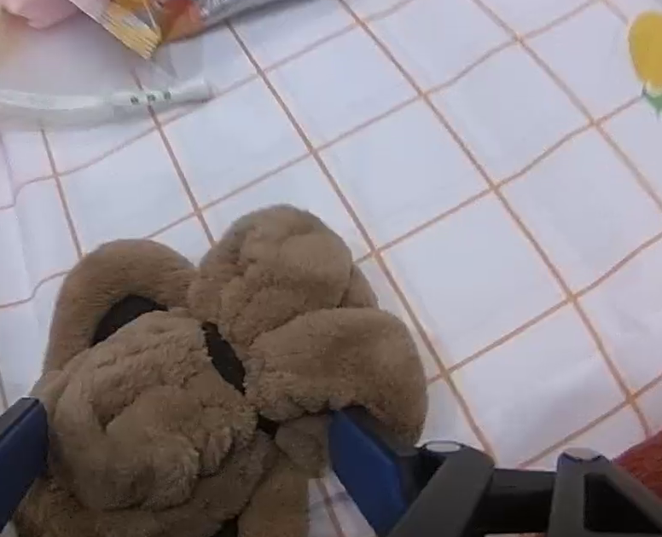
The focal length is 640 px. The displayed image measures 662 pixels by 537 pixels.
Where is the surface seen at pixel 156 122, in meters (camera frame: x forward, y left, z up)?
(0.259, 0.073, 0.063)

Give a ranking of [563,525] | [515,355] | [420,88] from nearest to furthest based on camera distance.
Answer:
[563,525], [515,355], [420,88]

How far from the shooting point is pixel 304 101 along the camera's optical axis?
252 millimetres

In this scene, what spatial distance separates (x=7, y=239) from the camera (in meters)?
0.24

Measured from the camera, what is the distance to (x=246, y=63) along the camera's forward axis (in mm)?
265

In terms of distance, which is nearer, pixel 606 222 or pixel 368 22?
pixel 606 222

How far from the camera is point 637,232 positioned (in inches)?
8.04

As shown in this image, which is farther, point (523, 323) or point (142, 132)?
point (142, 132)

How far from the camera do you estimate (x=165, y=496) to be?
0.404 feet

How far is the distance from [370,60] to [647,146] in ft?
0.38

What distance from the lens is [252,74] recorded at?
0.858 ft

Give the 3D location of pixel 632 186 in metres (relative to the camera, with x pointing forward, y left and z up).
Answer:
(0.211, -0.110, 0.028)

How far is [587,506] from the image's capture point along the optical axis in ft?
0.28

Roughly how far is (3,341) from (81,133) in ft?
0.33

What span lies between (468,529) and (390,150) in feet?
0.58

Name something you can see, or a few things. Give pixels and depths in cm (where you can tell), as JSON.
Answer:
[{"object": "checked bed sheet", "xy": [499, 131], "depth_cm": 23.1}, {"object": "brown plush toy", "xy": [226, 336]}]

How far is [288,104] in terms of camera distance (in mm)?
252

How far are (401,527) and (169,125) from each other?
21.8 centimetres
